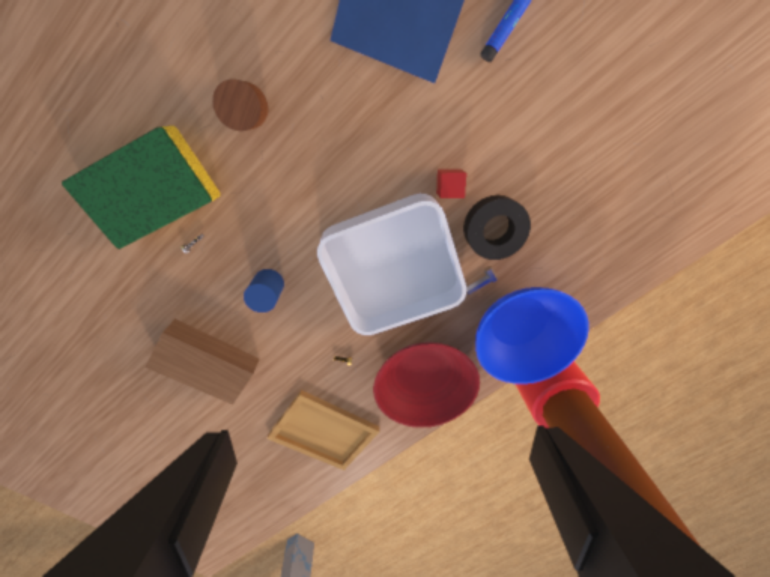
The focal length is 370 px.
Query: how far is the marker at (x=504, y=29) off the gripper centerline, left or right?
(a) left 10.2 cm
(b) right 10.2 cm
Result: b
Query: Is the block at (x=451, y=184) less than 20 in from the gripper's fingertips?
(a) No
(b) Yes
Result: b
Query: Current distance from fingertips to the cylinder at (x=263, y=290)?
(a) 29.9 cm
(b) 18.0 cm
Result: a
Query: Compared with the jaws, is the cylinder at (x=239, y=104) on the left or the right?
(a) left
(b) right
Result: a
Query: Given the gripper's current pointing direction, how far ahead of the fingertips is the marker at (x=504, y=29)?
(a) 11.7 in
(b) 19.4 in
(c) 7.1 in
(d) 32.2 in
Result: a
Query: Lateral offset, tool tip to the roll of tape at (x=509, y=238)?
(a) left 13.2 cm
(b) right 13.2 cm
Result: b
